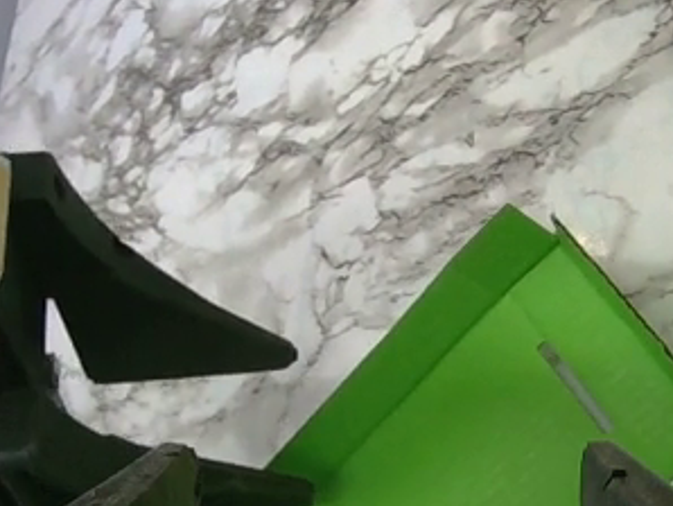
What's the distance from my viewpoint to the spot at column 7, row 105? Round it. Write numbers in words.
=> eighty-five centimetres
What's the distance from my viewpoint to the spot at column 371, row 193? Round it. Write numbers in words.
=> forty centimetres
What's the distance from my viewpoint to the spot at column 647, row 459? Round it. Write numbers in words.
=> twenty-five centimetres
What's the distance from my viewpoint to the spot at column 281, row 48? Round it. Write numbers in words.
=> forty-nine centimetres
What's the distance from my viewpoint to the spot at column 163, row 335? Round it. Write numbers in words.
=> thirty-two centimetres
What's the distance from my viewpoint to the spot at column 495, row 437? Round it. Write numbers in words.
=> twenty-nine centimetres
